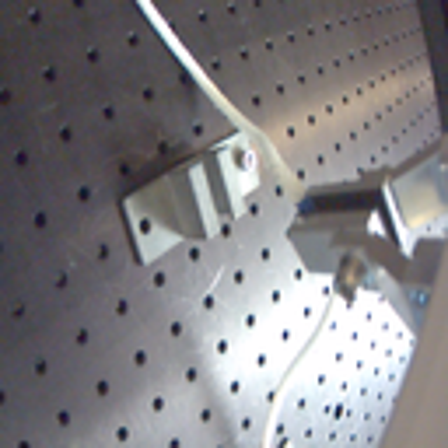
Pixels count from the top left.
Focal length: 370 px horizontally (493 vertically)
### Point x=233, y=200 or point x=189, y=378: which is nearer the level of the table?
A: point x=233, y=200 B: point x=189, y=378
B: point x=189, y=378

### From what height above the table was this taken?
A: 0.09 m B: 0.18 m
B: 0.18 m

